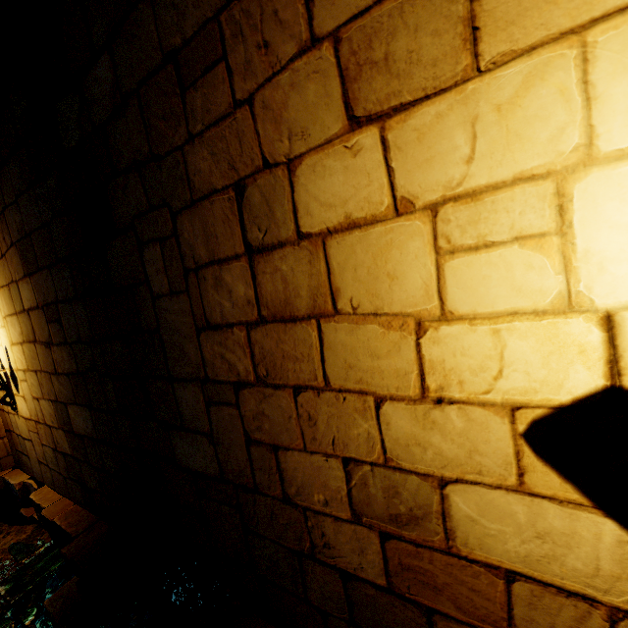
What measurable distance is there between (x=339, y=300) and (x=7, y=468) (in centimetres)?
670

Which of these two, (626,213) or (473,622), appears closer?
(626,213)

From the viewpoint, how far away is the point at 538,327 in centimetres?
95

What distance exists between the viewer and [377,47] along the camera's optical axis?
104cm

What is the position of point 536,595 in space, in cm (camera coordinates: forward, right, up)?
(112, 79, -100)

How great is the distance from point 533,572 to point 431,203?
1.34 m

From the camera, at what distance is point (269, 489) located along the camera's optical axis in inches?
70.5

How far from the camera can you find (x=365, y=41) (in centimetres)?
106

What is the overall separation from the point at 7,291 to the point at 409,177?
456cm

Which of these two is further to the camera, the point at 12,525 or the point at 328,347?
the point at 12,525

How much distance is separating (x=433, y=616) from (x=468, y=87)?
80.3 inches

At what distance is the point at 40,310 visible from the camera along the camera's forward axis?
3.12 metres

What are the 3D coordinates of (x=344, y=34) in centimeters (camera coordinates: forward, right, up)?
(109, 11, 97)

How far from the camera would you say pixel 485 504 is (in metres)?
1.15

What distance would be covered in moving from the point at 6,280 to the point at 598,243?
4978 mm

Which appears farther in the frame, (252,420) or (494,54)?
(252,420)

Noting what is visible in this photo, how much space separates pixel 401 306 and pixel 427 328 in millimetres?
119

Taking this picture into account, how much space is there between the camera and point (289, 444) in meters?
1.62

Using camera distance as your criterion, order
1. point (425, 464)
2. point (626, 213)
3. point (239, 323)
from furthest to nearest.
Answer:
point (239, 323) > point (425, 464) > point (626, 213)

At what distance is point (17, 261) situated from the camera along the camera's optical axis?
10.5 feet

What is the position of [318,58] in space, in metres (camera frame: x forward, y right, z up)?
(1.16, 0.02, 0.94)

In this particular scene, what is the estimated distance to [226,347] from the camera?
1.75 meters

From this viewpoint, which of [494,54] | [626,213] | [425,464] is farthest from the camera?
[425,464]
